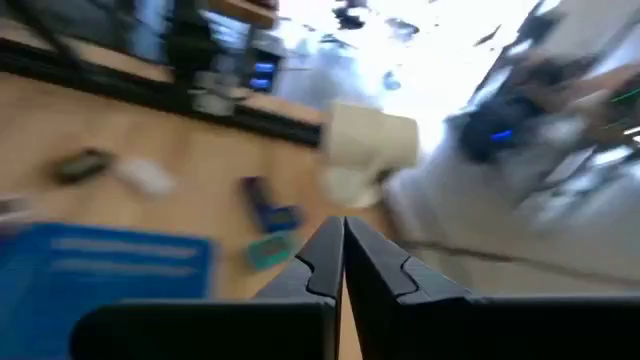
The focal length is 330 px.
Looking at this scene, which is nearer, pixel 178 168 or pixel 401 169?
pixel 178 168

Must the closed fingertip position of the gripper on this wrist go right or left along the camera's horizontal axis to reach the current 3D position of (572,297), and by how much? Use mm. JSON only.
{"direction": "right", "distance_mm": 18}

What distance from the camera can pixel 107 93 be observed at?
0.548 metres

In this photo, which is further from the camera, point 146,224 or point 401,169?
point 401,169

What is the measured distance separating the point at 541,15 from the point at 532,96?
1.032 meters

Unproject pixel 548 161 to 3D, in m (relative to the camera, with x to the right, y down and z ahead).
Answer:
(2.098, -0.167, 2.957)

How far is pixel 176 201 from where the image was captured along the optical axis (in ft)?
1.416

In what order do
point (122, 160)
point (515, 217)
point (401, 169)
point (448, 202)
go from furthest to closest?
point (515, 217) → point (448, 202) → point (401, 169) → point (122, 160)

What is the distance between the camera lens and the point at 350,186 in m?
0.546

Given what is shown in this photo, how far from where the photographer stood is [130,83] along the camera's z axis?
57.0cm

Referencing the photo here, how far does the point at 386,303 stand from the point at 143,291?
0.329 m

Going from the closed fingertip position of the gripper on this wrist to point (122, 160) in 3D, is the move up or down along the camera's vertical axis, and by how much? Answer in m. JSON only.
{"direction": "up", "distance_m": 0.045}

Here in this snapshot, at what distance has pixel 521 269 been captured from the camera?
2.152 meters

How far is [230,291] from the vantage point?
35.8cm

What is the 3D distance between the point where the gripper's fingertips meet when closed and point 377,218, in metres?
0.460

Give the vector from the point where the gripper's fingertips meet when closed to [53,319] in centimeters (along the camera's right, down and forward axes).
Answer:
(-23.7, 10.1, 16.6)

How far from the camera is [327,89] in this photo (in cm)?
345.6

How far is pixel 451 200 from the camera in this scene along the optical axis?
8.418 feet

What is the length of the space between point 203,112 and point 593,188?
141.71 inches

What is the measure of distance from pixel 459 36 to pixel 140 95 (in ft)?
14.161

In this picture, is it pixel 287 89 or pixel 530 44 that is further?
pixel 530 44

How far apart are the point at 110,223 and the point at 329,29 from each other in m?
4.222

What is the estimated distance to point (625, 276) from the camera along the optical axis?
2571 mm

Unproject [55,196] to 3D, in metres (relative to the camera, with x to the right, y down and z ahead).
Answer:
(-0.302, 0.019, 0.370)

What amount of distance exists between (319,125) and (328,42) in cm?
383.9

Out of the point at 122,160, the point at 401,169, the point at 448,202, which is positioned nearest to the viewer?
the point at 122,160

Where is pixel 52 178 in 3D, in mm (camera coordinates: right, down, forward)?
(-320, -1, 388)
